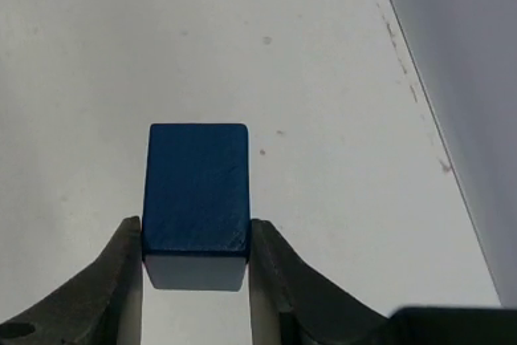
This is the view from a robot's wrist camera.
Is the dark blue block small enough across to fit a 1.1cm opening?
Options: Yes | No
No
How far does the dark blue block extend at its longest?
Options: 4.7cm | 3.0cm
4.7cm
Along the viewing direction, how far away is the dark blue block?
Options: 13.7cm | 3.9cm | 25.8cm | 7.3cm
13.7cm
